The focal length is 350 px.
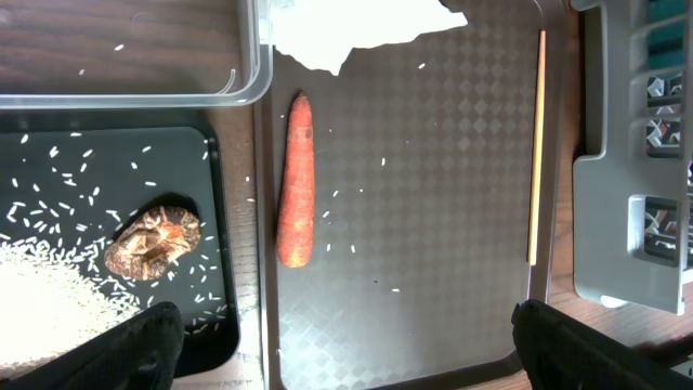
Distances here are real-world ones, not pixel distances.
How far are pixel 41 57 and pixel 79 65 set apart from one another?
0.069ft

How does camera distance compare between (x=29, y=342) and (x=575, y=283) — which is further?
(x=575, y=283)

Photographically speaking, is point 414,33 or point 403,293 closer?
point 414,33

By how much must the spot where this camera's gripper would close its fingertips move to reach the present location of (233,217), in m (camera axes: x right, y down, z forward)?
(-0.093, -0.017, 0.186)

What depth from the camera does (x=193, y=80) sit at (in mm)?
261

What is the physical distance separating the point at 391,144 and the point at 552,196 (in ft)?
0.66

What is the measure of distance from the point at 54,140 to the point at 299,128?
0.17m

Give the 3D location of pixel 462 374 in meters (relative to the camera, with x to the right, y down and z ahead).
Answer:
(0.118, 0.189, 0.370)

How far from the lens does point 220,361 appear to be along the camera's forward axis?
28.8 cm

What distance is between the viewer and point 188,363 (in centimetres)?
28.2

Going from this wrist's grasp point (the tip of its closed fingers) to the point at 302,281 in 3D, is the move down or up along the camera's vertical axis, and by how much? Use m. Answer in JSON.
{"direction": "down", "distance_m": 0.040}

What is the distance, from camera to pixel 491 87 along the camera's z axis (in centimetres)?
34.1

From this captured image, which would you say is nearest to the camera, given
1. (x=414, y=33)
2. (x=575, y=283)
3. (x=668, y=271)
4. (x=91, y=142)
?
(x=91, y=142)

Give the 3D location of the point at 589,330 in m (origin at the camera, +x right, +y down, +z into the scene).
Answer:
(0.050, 0.029, 0.074)

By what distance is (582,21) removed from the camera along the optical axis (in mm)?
364

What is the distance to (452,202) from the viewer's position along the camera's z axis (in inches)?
13.49

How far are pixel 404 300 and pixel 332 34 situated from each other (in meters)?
0.24

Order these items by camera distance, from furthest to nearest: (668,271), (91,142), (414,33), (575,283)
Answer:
(575,283) > (668,271) > (414,33) > (91,142)

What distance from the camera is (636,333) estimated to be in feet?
1.50

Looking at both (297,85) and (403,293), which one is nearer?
(297,85)

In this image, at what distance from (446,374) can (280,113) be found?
30.9cm

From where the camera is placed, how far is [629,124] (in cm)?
33.2

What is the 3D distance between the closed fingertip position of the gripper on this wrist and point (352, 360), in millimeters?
264

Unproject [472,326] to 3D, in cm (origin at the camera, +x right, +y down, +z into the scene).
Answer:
(12.8, 13.8, 36.9)

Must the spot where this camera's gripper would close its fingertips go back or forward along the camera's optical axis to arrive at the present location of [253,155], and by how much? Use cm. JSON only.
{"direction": "forward", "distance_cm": 18.5}

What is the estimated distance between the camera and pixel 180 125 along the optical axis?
261mm

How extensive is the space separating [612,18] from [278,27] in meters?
0.32
